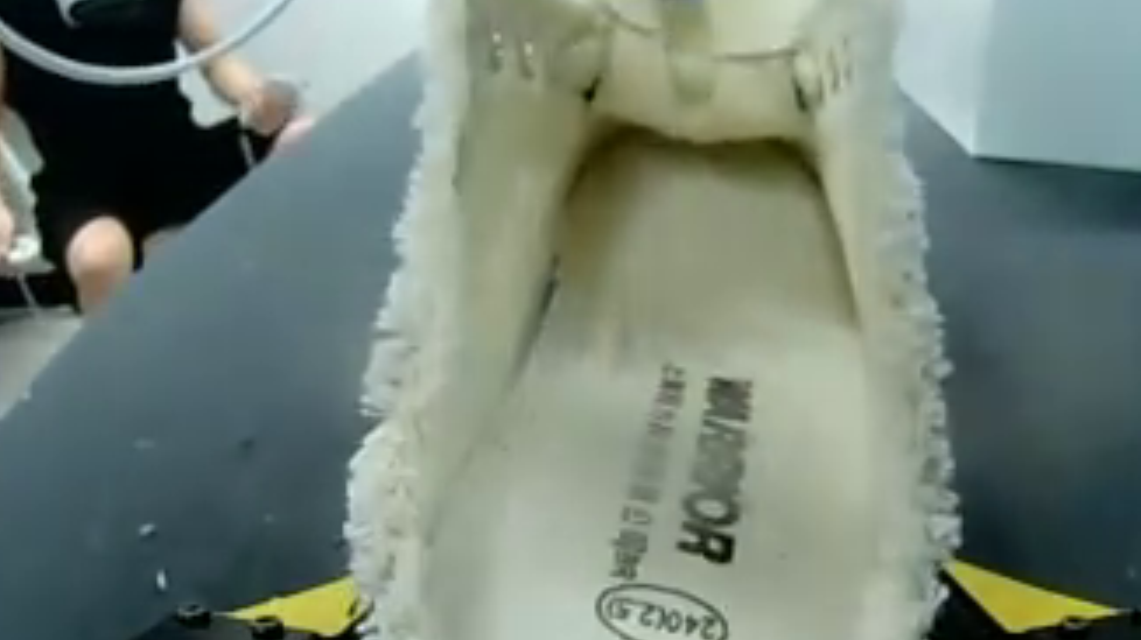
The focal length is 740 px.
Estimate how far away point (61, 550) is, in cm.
12.1
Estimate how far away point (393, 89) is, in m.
0.484
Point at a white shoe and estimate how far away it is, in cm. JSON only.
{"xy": [656, 501], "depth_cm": 11.3}
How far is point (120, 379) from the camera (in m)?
0.182
